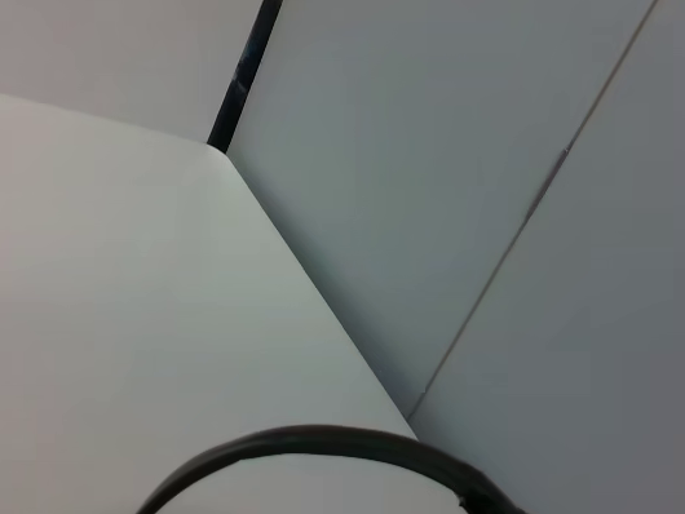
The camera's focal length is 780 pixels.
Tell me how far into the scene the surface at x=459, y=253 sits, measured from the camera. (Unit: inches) approximately 20.3 in
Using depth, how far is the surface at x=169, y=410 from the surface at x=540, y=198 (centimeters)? approximately 24.5 cm
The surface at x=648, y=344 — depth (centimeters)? approximately 39.7 cm
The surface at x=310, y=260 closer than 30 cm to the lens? no
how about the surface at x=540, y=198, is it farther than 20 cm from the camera yes
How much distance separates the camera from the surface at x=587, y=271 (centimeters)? approximately 43.2 cm
